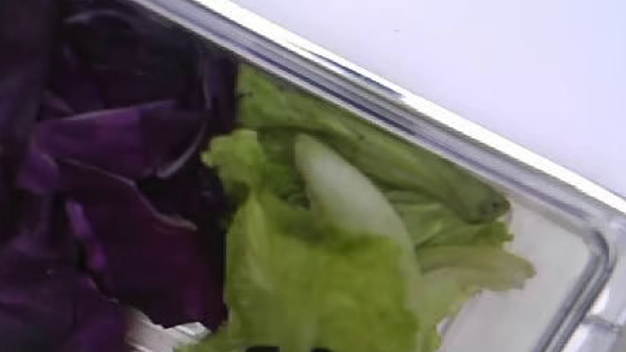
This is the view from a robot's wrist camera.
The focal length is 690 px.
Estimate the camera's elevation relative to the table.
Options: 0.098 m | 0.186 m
0.186 m
